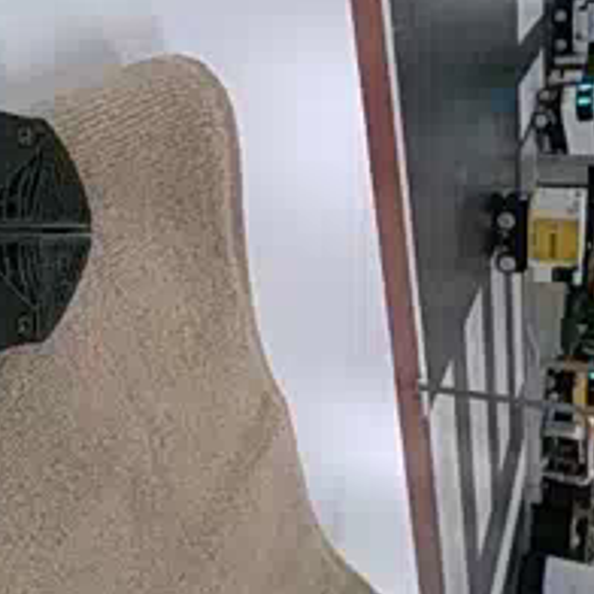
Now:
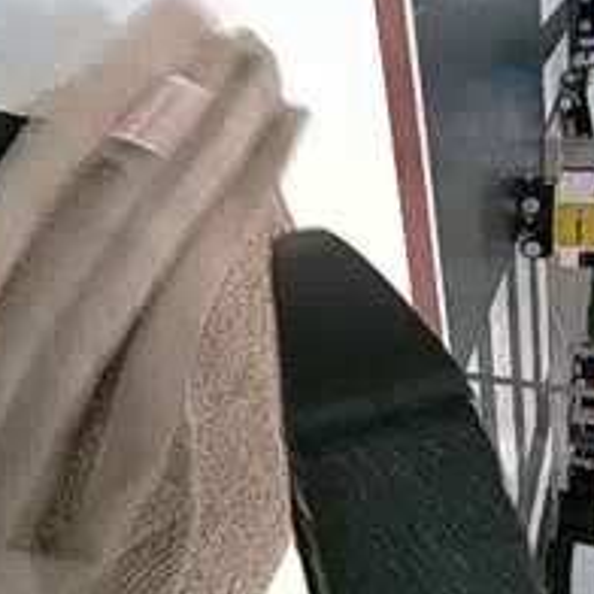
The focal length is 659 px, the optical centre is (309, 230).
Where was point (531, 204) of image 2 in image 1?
[507, 219]
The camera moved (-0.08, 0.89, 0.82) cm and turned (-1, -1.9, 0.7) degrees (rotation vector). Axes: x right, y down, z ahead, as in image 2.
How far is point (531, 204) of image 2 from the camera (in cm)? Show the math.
In image 1: (507, 219)
Lens distortion: small
Corrected for the turn = (507, 219) rotated by (1, 1.9, -0.7) degrees = (531, 205)
Disparity in y = 205 - 204 = 1 px, too small to triangulate
Depth by eye ≈ 529.1 cm
